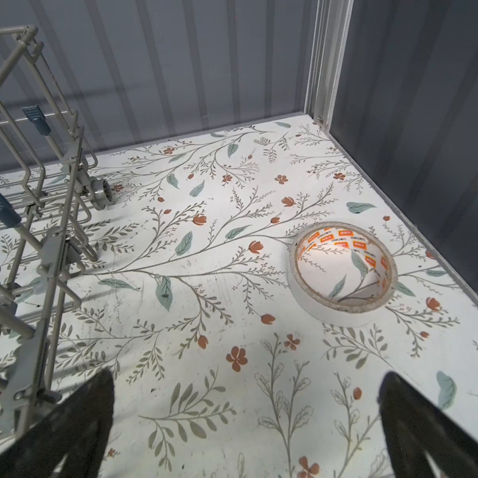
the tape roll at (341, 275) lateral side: right
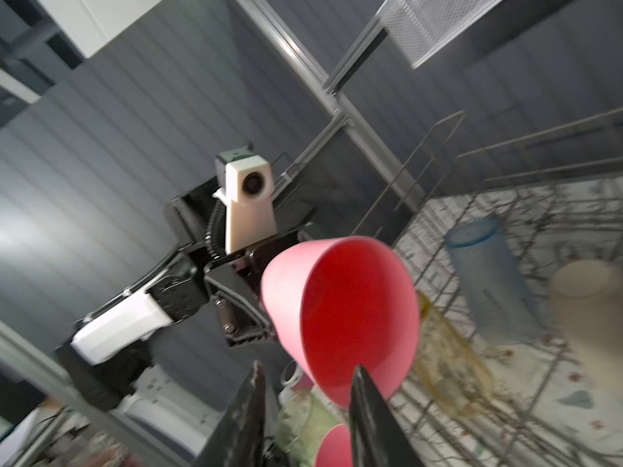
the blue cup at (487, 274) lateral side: right
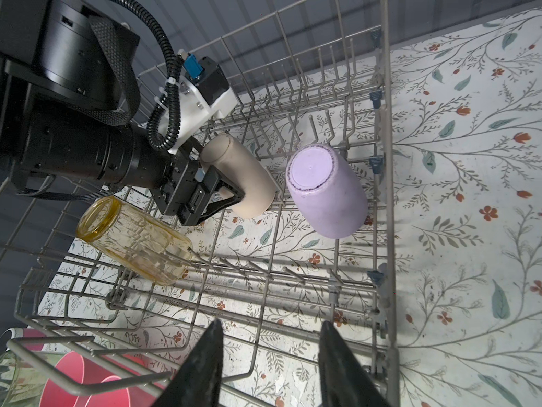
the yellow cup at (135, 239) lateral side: left
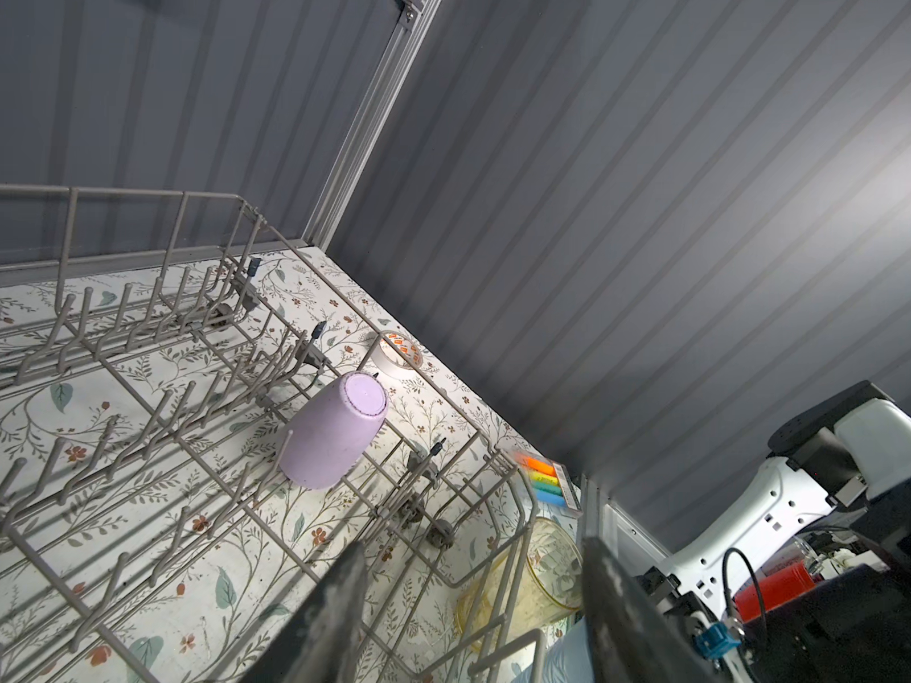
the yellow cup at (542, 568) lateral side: right
